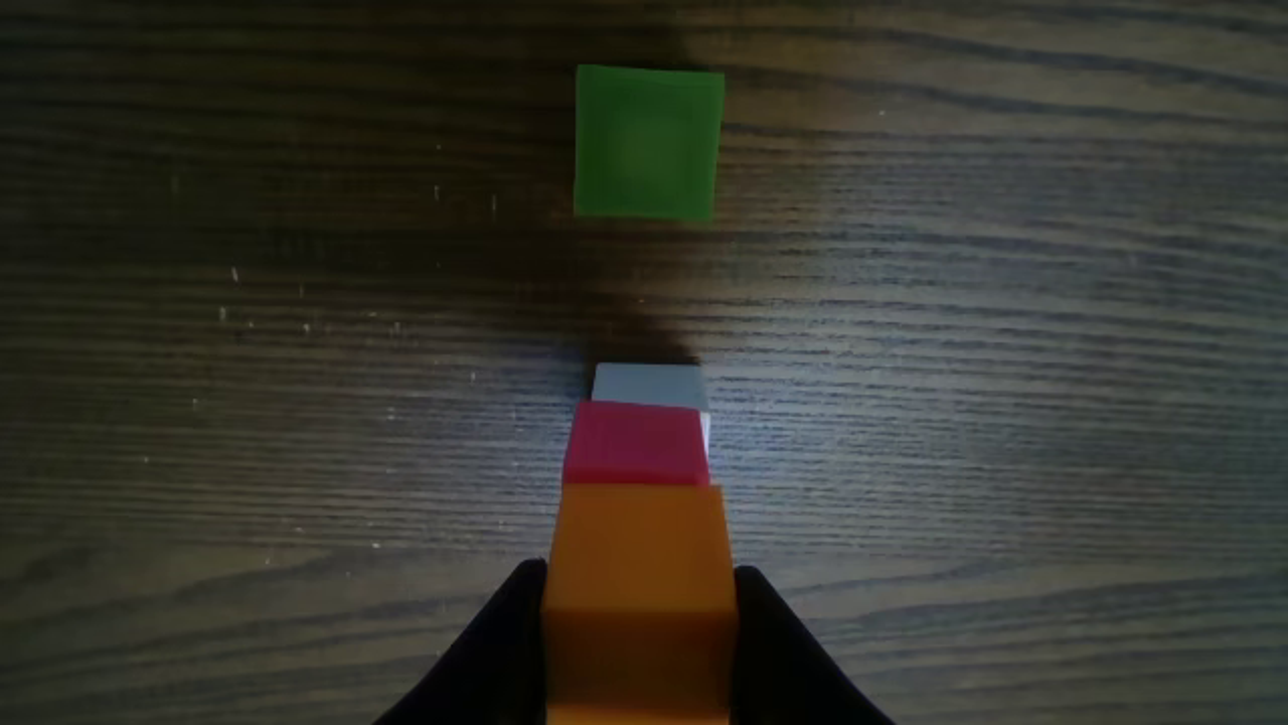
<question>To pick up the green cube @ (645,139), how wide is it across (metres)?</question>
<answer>It's about 0.026 metres across.</answer>
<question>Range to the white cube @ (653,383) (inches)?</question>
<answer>The white cube @ (653,383) sits about 6.0 inches away.</answer>
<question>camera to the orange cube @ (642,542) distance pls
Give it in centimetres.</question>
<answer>Estimated at 9.1 centimetres.</answer>
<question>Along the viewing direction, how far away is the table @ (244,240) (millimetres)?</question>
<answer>Its depth is about 151 millimetres.</answer>
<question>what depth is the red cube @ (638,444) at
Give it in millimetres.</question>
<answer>Roughly 121 millimetres from the viewpoint.</answer>
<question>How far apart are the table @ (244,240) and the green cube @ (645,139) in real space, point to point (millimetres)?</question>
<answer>Just about 99 millimetres.</answer>
